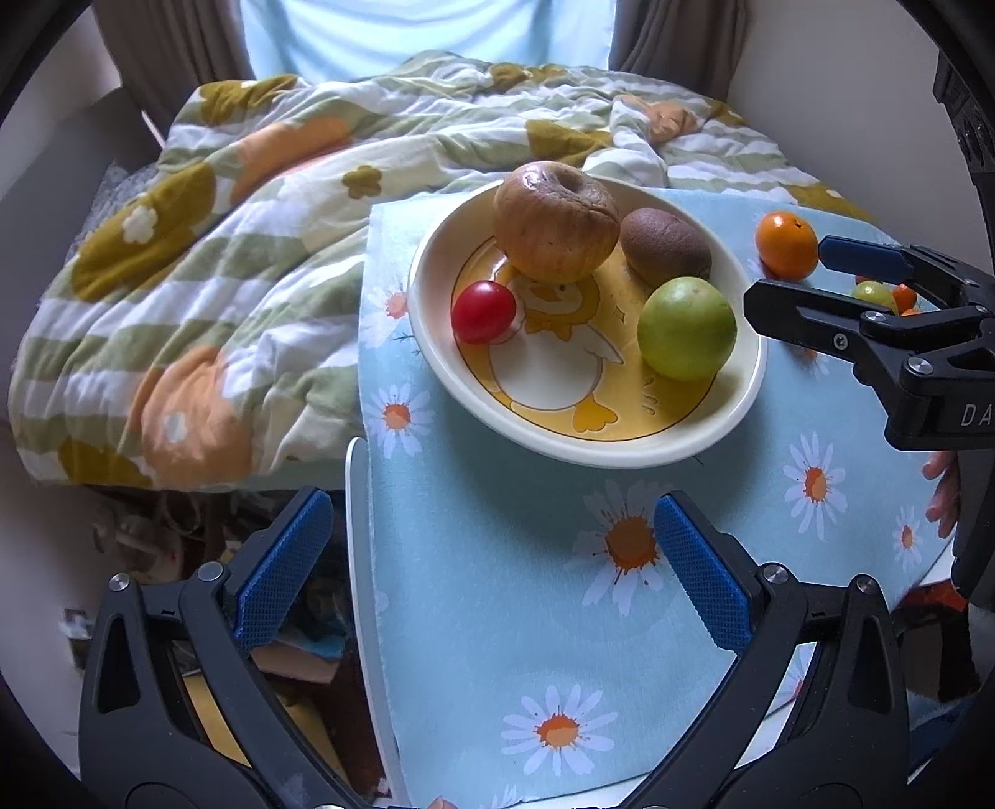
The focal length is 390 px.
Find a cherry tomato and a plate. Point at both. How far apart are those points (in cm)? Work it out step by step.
Cherry tomato: at (485, 307), depth ≈ 18.7 cm
Plate: at (568, 389), depth ≈ 19.1 cm
Difference in the image plane ≈ 5.8 cm
Depth difference = 19.1 - 18.7 = 0.4 cm
Straight-line distance = √(difference in the image plane² + depth difference²) = √(5.8² + 0.4²) = 5.8 cm
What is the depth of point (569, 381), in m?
0.193
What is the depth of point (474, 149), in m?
0.578
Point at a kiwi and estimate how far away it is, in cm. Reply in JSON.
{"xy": [665, 248], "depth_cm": 19.8}
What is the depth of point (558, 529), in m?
0.166
